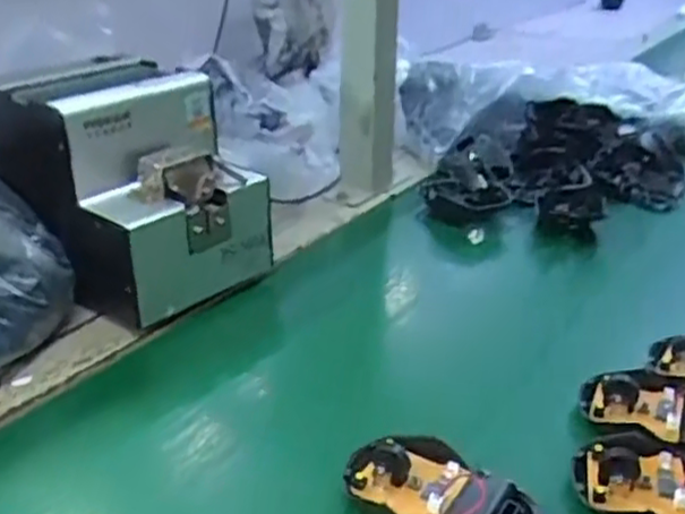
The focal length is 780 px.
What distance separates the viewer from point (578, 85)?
3.040ft

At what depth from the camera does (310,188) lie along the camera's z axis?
75.5cm

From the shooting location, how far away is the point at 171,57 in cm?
94.1

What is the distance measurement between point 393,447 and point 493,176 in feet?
1.318

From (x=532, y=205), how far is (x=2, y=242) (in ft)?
1.543

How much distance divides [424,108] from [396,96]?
40 mm

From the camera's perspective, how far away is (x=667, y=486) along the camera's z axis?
39.3cm

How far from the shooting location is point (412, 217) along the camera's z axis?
742 millimetres

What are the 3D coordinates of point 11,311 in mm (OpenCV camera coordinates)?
(-201, 33, 474)

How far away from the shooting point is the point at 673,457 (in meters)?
0.406

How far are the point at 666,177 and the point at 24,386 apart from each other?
62.8 cm

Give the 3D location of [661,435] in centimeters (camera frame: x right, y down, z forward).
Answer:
(17.5, 9.8, 42.9)

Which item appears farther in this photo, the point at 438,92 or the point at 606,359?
the point at 438,92

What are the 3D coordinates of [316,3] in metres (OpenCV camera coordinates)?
(-0.033, -0.316, 0.976)

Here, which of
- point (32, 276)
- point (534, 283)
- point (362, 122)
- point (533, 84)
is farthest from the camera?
point (533, 84)

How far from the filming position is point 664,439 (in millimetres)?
427

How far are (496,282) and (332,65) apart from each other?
32.8cm

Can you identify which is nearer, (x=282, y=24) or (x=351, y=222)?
(x=351, y=222)

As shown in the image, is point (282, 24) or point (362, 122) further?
point (282, 24)

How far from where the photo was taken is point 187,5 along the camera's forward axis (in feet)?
2.900

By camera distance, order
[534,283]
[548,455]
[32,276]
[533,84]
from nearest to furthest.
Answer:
[32,276], [534,283], [548,455], [533,84]

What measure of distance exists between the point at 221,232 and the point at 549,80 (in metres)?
0.534

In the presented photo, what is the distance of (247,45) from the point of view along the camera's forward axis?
38.12 inches
